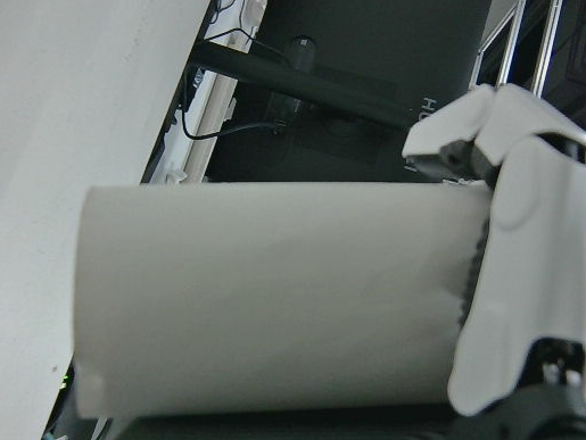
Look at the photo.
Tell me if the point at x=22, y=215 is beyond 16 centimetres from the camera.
Yes.
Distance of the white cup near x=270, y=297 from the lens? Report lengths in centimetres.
Around 11.0 centimetres.
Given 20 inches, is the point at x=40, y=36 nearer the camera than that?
Yes.
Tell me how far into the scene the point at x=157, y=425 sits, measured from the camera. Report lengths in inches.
Depth: 4.7 inches.
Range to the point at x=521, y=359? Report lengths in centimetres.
Estimated at 8.8 centimetres.
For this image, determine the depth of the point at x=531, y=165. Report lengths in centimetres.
Its depth is about 9.7 centimetres.
